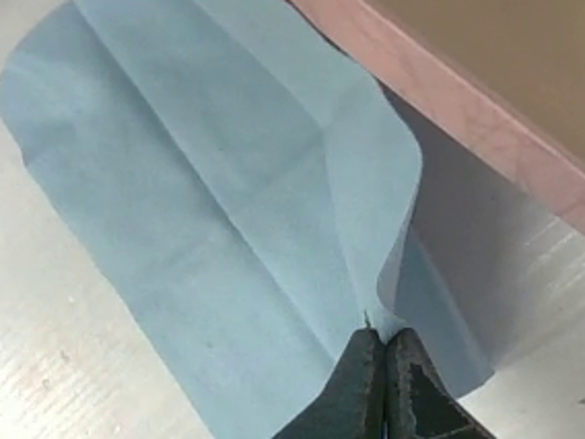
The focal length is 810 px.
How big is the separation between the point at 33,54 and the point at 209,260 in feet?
0.229

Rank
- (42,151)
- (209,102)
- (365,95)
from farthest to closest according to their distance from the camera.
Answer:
1. (42,151)
2. (209,102)
3. (365,95)

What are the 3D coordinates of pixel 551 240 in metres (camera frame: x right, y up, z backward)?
(0.057, -0.005, -0.172)

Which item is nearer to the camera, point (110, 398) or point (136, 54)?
point (136, 54)

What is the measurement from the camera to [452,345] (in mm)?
181

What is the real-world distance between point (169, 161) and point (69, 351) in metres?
0.061

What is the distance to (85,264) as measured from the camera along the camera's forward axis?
0.718 ft

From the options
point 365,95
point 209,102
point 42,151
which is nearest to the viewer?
point 365,95

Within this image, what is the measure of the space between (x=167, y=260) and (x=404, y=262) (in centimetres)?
6.2

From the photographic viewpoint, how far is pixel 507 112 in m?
0.123

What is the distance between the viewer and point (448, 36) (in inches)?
5.74

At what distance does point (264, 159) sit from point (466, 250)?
0.168 ft

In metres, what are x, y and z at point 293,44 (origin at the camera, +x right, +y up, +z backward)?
(0.001, 0.037, -0.175)

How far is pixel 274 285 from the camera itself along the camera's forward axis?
19.6cm

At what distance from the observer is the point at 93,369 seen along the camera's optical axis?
222 millimetres

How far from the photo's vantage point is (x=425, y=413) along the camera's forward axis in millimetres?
98

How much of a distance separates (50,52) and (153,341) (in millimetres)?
77

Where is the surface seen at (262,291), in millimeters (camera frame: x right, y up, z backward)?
(-7, -18, -198)

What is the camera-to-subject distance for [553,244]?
17.2cm

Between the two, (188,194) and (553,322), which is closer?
(553,322)

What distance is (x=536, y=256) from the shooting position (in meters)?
0.173

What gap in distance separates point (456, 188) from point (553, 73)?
3.8 cm
